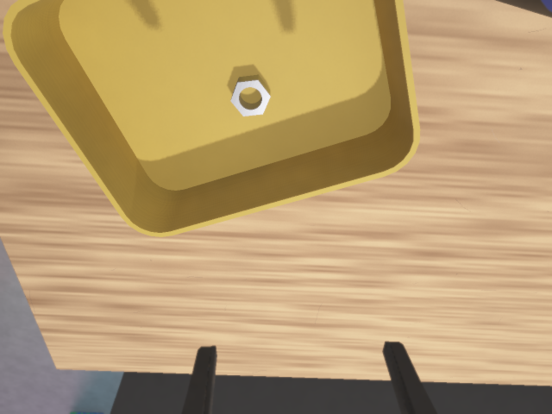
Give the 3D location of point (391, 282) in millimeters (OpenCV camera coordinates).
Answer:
(78, 51, 266)

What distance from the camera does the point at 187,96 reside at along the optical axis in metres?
0.188

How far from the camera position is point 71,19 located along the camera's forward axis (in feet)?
0.553

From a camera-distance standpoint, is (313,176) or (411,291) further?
(411,291)

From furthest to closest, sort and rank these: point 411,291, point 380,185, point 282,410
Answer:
1. point 282,410
2. point 411,291
3. point 380,185

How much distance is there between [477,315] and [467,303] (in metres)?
0.017

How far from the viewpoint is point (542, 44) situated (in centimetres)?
17.9

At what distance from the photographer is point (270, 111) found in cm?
19.3

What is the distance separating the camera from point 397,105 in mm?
179

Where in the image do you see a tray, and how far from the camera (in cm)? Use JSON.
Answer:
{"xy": [182, 115], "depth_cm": 19.4}

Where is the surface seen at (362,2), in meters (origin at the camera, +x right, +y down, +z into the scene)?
(0.036, -0.086, 0.166)

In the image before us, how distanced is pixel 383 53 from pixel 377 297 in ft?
0.543

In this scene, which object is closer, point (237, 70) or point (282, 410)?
point (237, 70)

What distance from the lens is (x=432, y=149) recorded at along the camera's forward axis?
209 mm

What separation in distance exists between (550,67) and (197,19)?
0.538 feet

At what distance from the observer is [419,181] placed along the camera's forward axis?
0.723 ft

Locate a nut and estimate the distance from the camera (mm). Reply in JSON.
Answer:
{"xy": [247, 106], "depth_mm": 186}

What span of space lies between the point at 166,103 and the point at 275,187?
6.7cm

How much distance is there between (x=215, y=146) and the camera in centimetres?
20.3
